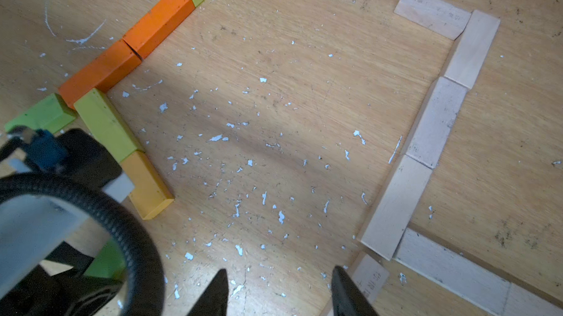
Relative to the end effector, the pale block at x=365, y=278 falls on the right.
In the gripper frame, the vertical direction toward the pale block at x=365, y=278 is down.
